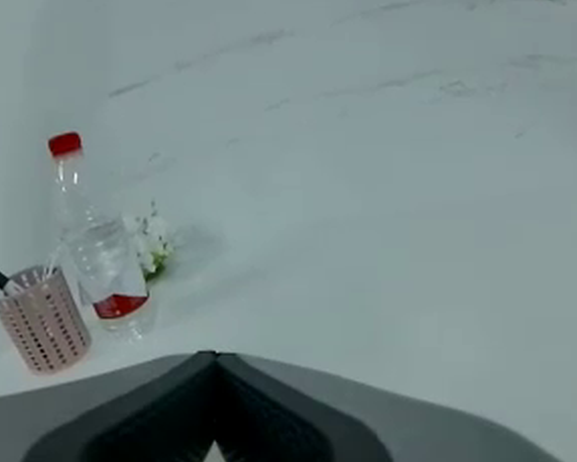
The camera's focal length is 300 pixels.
Query: Can you measure the surface at [281, 206] to the surface at [63, 124]? Give it in millimetres. Roughly is fine.
Result: 459 mm
Query: Camera distance of the surface at [63, 124]? Give it in millimetres. Roughly is fine.
Result: 471 mm
Query: Pick the nearer of the surface at [281, 206] and the surface at [93, 216].
Result: The surface at [93, 216]
Query: What's the range from the camera to the surface at [120, 303]? Give it in millimetres. Roughly is fine.
Result: 271 mm
Query: camera to the surface at [319, 245] distance pls
Give it in millimetres. Roughly is fine.
Result: 442 mm
Query: how far the surface at [105, 265] from the surface at [120, 303]
Give it in millimetres. Roughly is fine.
Result: 42 mm
Query: Give the depth of the surface at [105, 265] relative to the camera. Give it in millimetres. Roughly is fine.
Result: 263 mm
